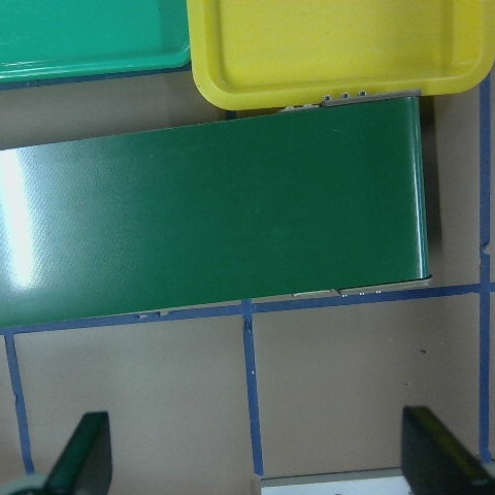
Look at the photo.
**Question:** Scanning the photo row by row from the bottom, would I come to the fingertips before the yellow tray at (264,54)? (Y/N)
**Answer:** Y

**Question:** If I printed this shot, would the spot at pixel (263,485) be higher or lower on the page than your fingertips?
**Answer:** lower

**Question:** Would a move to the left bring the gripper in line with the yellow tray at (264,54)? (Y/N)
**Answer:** N

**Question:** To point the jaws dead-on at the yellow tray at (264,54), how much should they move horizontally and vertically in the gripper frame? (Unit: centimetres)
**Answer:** right by 3.1 centimetres / up by 20.4 centimetres

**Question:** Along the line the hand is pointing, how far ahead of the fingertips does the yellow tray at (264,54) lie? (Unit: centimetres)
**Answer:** ~30.9 centimetres

